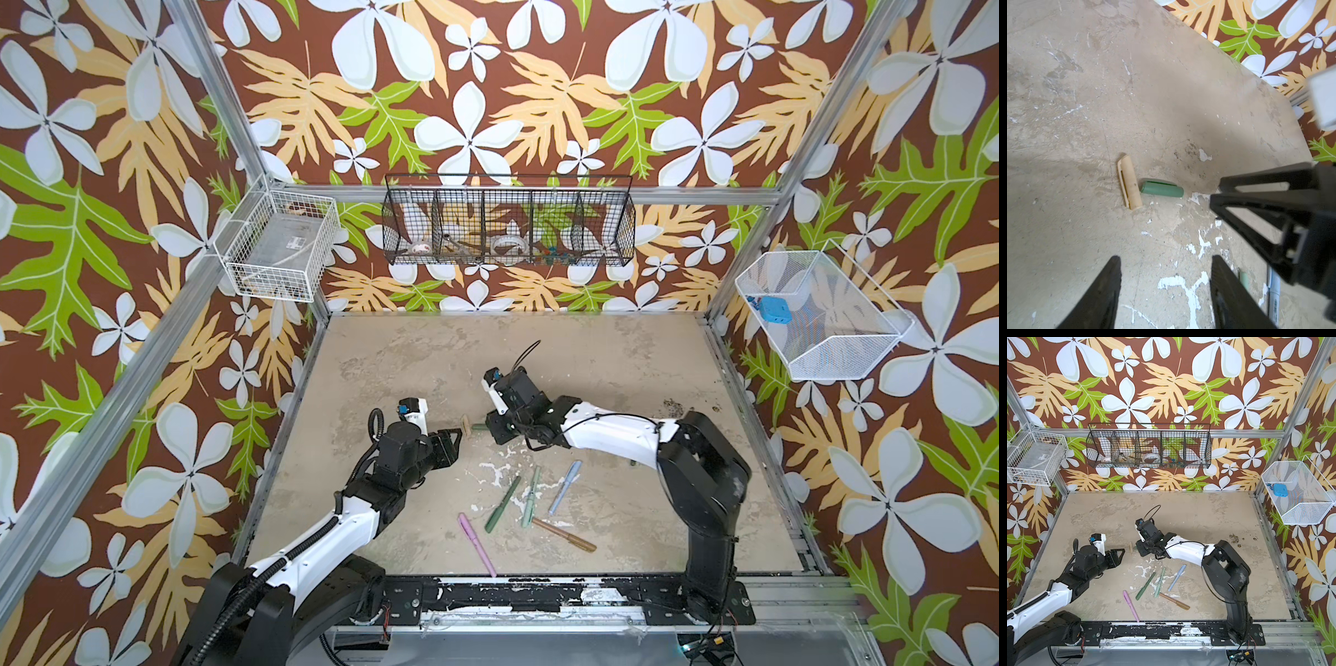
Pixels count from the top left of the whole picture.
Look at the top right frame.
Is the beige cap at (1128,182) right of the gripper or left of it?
left
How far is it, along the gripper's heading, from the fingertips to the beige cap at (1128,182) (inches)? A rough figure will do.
4 in
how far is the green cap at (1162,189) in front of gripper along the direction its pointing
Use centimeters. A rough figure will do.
12 cm
